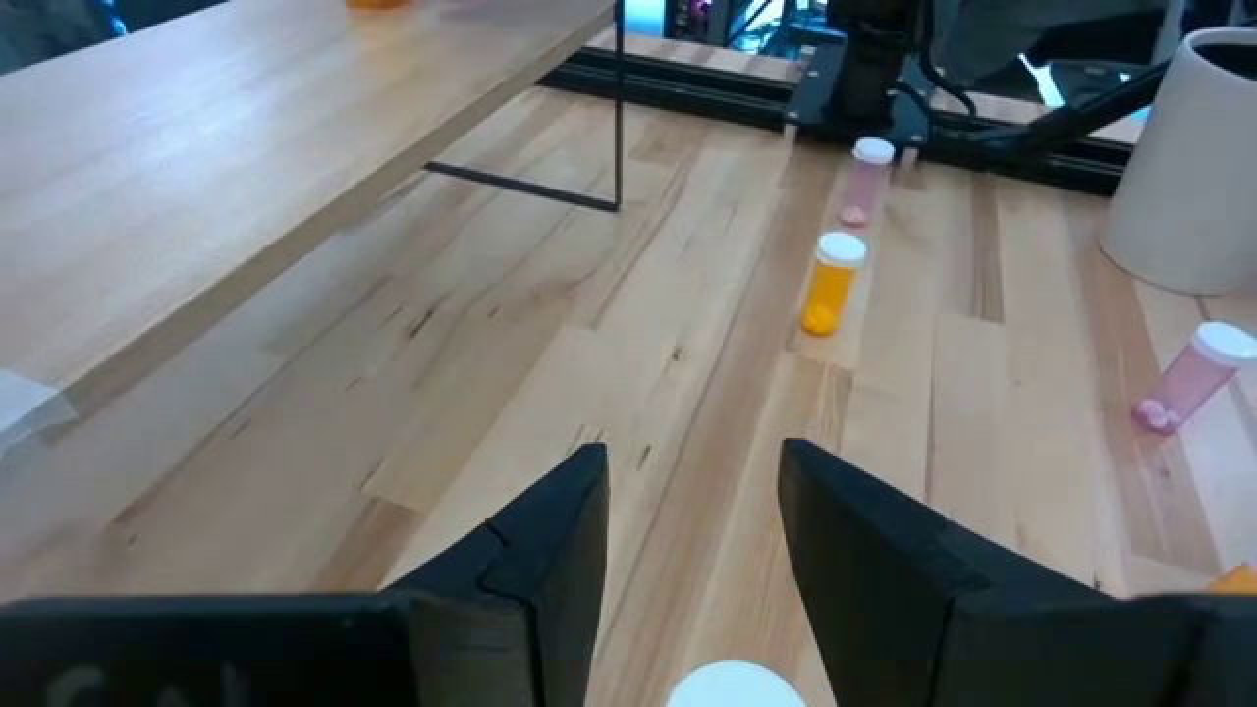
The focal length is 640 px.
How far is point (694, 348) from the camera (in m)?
0.387
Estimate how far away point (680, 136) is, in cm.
58.7
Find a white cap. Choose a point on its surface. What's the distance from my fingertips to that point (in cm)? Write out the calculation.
Where the fingertips would meet: pixel (693, 470), depth ≈ 11.0 cm
White cap: pixel (839, 248), depth ≈ 36.3 cm
Ahead = object depth − fingertip depth = 36.3 − 11.0 = 25.3 cm
Right of the fingertips ≈ 10.7 cm
Down from the fingertips ≈ -8.2 cm
Straight-line distance = √(ahead² + right² + down²) = √(25.3² + 10.7² + (-8.2)²) = 28.7 cm
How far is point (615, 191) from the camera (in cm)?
49.2
